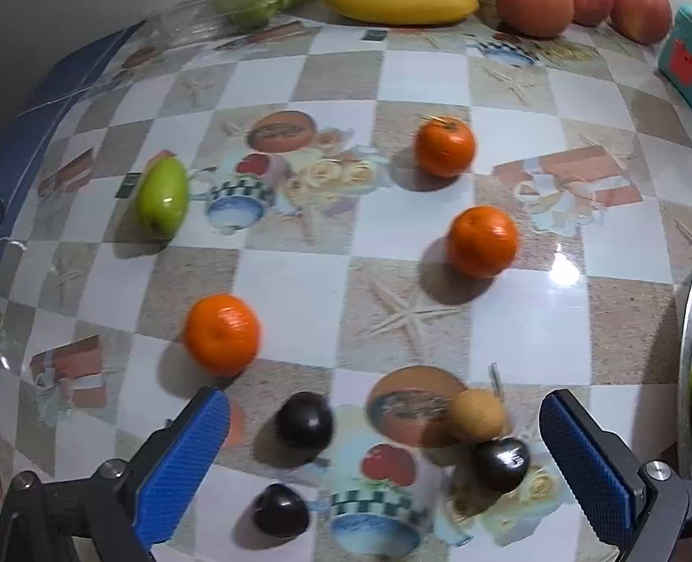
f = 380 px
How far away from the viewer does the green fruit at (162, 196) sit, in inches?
Close to 8.2 inches.
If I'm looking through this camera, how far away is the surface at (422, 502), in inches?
The depth is 6.0 inches.
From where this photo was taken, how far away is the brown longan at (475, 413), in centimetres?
Close to 14.3 centimetres.
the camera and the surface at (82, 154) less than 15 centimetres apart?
no
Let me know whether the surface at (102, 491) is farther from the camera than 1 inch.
yes
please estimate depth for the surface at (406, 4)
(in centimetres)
Estimated at 25.8 centimetres.
